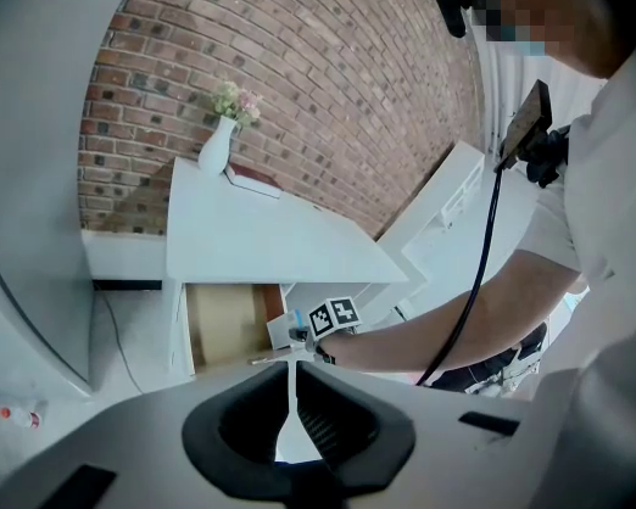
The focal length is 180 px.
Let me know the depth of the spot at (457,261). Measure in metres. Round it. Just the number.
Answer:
2.63
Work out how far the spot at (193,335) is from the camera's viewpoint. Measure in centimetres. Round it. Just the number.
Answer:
40
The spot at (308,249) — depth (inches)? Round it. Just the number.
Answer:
23
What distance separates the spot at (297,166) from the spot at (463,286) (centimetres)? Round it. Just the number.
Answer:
309
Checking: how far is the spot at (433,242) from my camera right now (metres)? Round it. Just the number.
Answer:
2.63
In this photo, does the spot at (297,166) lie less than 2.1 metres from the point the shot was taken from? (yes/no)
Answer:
Yes
